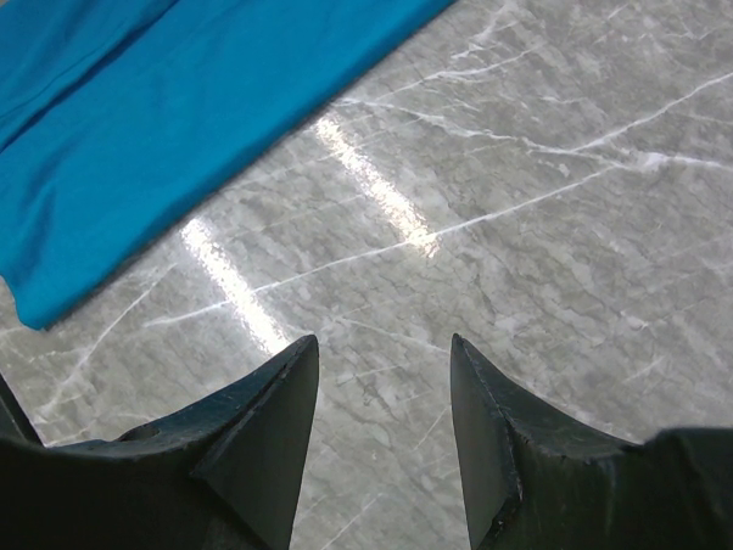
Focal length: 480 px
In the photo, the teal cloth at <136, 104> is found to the left of the gripper.
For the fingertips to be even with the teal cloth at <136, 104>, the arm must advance 24.4 centimetres.
